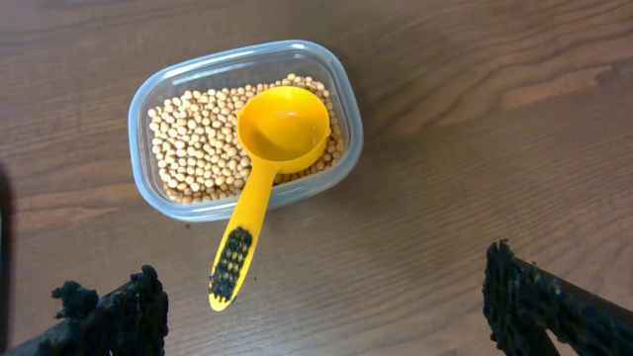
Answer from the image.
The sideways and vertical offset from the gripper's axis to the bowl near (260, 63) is 4.2 cm to the left and 4.8 cm up.
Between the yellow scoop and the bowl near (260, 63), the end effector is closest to the yellow scoop.
